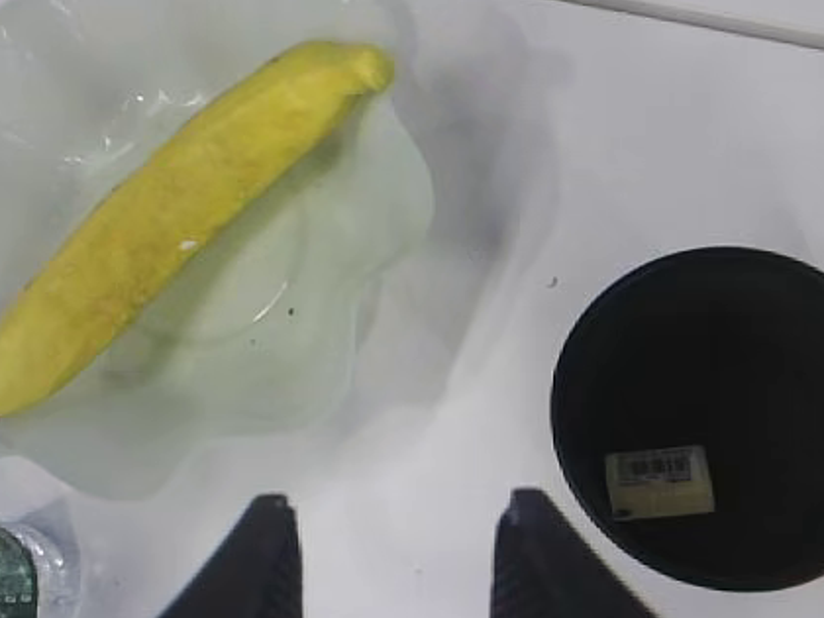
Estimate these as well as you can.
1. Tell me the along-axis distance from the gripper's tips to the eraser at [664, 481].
6.2 inches ahead.
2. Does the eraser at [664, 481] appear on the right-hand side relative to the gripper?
yes
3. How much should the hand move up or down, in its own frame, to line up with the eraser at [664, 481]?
Move 4.0 inches down.
